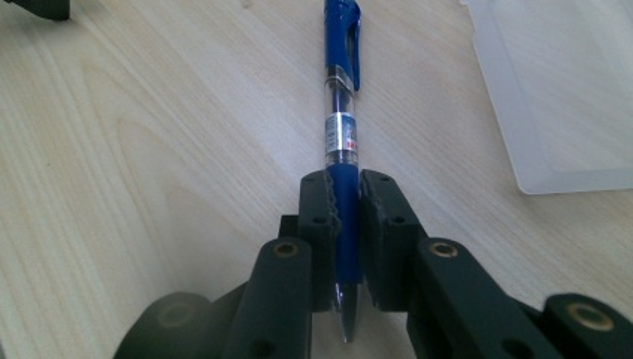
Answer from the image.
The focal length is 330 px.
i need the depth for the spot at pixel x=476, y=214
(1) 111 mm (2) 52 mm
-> (1)
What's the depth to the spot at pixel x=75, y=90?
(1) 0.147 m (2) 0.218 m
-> (1)
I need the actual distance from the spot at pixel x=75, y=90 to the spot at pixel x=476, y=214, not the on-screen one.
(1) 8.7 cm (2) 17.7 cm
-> (2)
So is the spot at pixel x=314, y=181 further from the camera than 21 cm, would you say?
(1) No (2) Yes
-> (1)
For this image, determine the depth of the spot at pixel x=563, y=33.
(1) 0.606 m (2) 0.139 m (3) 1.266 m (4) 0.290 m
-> (2)
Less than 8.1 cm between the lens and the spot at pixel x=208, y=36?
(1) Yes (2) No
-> (2)
